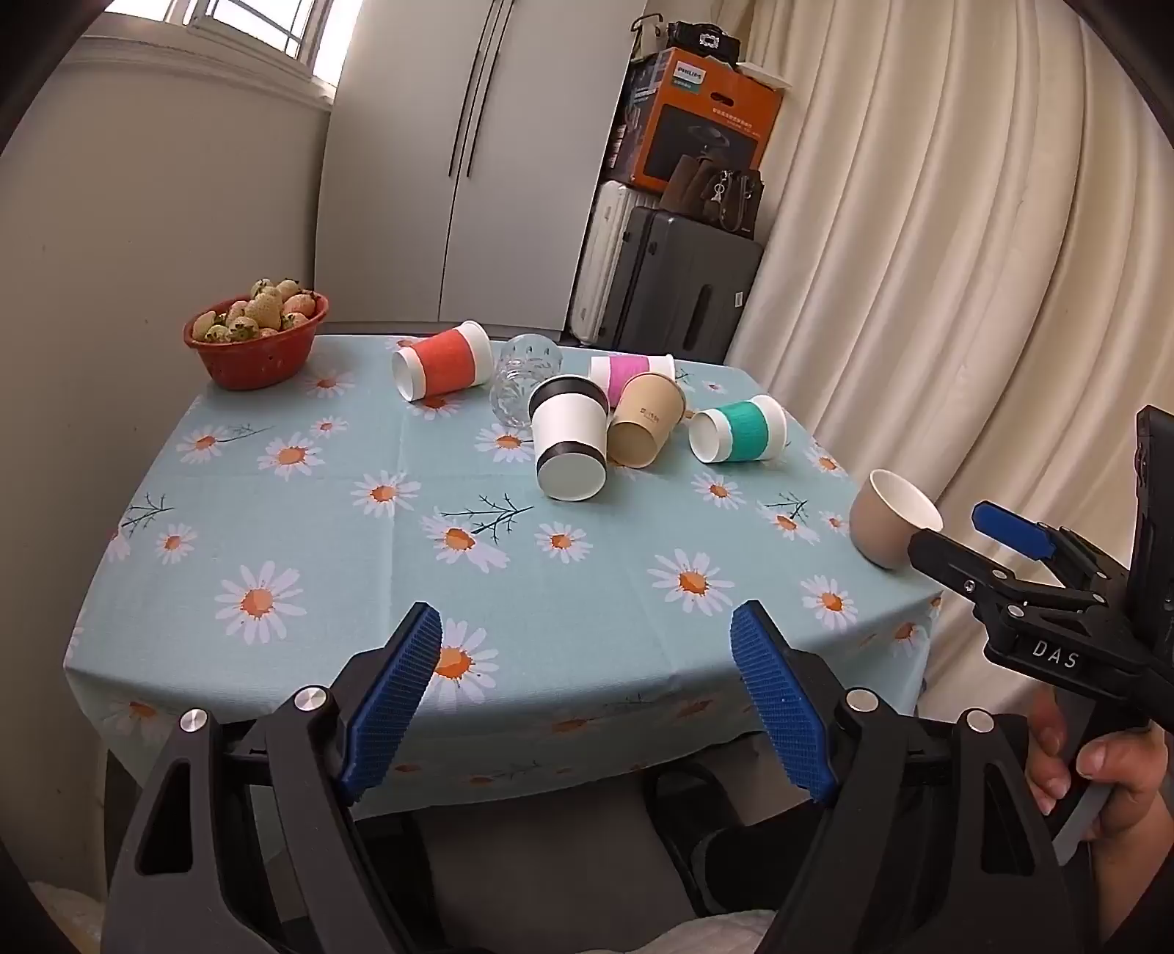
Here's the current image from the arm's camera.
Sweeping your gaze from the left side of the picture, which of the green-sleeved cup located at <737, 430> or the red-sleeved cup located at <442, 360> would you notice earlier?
the red-sleeved cup

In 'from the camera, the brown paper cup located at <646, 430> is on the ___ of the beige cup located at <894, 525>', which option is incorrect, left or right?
right

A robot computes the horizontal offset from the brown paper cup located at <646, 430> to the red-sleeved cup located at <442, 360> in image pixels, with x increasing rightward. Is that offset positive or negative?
negative

